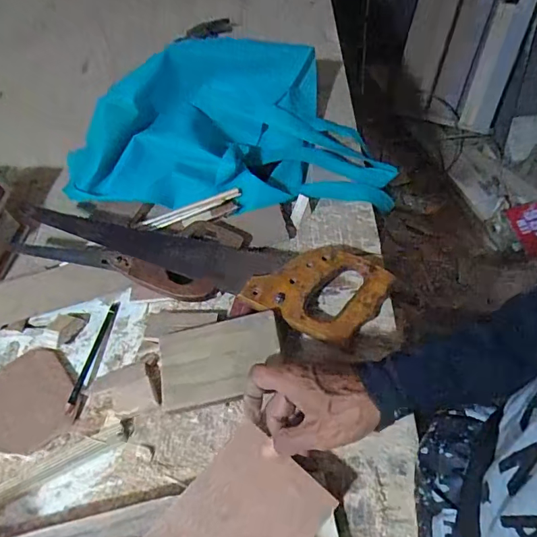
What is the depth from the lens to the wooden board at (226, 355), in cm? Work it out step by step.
Edges: (160, 376), (279, 348)
Real size parallel to the image plane ~ 12.4 cm
Size in pixels = sqrt((279 - 160)**2 + (376 - 348)**2) = 122 px
Focal length ~ 450 px
Depth = focal length * real size / size in pixels = 450 * 12.4 / 122 = 45.7 cm
